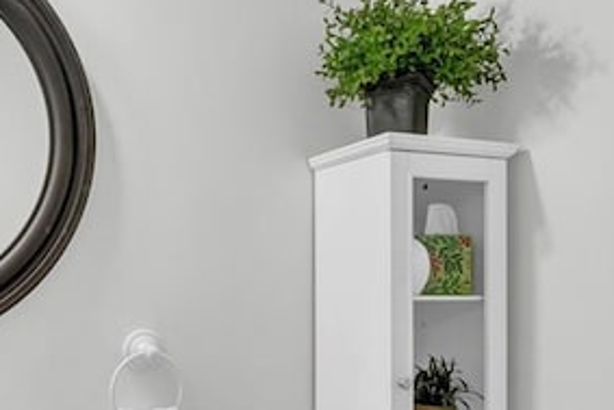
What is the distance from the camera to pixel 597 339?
1.45 metres

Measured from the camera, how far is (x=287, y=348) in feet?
5.42

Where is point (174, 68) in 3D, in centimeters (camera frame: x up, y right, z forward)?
(28, -28, 159)

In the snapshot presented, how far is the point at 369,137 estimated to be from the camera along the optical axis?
1.62m

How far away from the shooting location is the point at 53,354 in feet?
4.56

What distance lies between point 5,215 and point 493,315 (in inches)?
37.9

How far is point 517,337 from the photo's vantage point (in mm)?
1597

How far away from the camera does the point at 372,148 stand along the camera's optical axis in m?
1.50

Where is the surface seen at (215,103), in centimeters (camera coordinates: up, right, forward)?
(21, -20, 162)

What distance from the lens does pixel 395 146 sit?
1463 millimetres

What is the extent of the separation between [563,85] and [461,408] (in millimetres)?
665

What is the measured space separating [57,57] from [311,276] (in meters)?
0.71

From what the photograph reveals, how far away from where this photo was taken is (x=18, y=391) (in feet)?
4.42

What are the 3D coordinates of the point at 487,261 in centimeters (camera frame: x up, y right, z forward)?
(-11, 34, 156)

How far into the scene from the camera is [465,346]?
1.61 meters

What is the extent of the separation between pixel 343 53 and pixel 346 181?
9.9 inches

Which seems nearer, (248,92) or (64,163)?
(64,163)

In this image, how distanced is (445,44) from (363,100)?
0.61 ft

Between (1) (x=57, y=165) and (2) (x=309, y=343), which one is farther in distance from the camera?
(2) (x=309, y=343)

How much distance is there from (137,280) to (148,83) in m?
0.41
